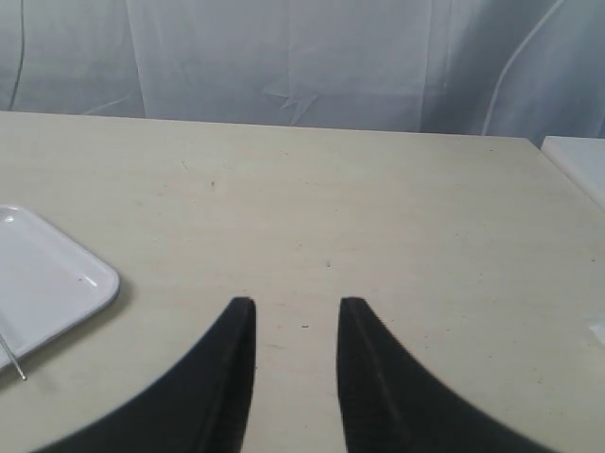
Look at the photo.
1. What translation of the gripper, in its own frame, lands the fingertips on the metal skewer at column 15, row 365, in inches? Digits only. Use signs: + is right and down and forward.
-7.3, 5.3, 6.1
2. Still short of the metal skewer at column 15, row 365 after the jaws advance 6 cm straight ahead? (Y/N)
Y
